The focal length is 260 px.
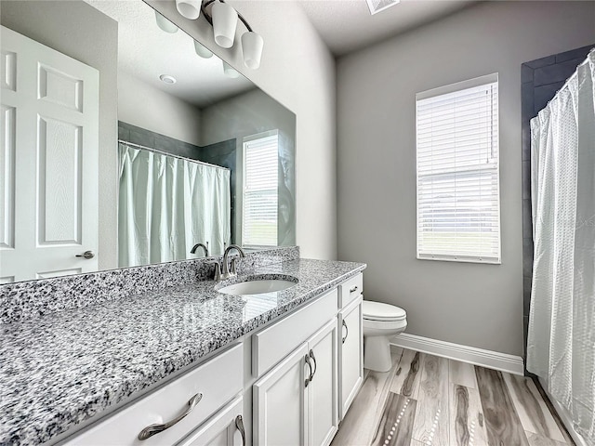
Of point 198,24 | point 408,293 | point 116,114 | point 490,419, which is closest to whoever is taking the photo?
point 116,114

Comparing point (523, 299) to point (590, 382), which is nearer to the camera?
point (590, 382)

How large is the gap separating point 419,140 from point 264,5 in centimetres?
153

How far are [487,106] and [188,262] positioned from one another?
2.35 m

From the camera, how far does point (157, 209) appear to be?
3.50 ft

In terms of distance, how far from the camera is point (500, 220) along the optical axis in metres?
1.92

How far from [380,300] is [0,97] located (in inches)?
98.7

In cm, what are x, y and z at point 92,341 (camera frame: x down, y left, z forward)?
(25, 44, 56)

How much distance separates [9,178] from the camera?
26.5 inches

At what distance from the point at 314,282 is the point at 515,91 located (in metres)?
2.08

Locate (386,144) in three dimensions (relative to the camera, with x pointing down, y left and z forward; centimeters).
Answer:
(-71, -80, 235)

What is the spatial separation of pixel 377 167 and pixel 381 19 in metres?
1.19

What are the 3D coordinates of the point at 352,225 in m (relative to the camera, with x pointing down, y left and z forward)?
(0.02, -0.53, 2.52)

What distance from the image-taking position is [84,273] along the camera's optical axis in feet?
2.67

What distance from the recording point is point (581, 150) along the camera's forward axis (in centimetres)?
115

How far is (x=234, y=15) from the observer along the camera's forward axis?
120cm

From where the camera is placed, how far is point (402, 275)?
7.45 ft

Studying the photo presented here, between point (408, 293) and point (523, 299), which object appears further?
point (408, 293)

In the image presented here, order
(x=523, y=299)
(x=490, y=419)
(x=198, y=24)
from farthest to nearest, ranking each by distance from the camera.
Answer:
(x=523, y=299)
(x=490, y=419)
(x=198, y=24)

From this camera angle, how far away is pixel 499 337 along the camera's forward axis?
6.34 ft

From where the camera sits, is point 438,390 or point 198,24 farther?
point 438,390

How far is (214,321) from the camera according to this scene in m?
0.68

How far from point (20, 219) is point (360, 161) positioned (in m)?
2.30
